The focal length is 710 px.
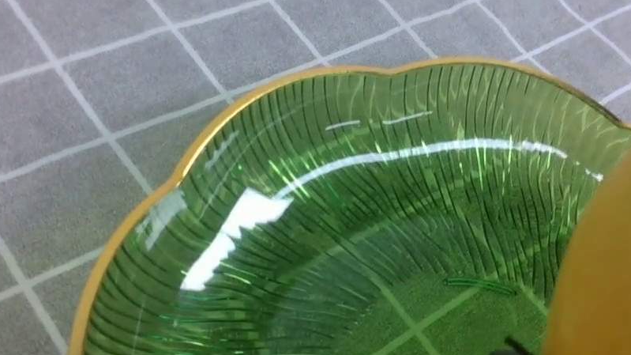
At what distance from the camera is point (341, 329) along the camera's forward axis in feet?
0.785

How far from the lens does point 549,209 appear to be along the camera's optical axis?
0.899 feet

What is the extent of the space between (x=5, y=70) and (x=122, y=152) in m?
0.058

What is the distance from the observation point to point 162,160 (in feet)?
0.923

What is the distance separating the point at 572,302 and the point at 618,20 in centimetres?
40.1

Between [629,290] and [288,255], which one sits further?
[288,255]

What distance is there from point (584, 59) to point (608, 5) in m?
0.067

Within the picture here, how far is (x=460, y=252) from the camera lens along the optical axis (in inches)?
10.60

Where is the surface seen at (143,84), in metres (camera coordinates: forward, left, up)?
(0.304, 0.071, 0.038)

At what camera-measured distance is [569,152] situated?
0.275m

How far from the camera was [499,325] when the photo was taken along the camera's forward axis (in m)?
0.257

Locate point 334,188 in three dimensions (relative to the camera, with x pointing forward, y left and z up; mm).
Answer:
(257, -7, -4)

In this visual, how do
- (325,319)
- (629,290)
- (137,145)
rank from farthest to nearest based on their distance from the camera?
(137,145), (325,319), (629,290)

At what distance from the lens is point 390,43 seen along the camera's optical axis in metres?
0.369

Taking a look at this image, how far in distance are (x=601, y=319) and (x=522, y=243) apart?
19.2cm

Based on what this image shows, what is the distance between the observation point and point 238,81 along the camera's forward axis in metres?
0.320

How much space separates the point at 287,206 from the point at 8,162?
10.3 centimetres

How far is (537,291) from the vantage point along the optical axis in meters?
0.268

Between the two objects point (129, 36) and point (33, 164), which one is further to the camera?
point (129, 36)

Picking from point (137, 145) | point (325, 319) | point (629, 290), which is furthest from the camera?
point (137, 145)

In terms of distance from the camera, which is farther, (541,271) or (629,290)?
(541,271)

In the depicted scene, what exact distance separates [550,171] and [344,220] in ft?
0.276

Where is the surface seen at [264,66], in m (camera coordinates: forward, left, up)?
(0.331, 0.023, 0.051)
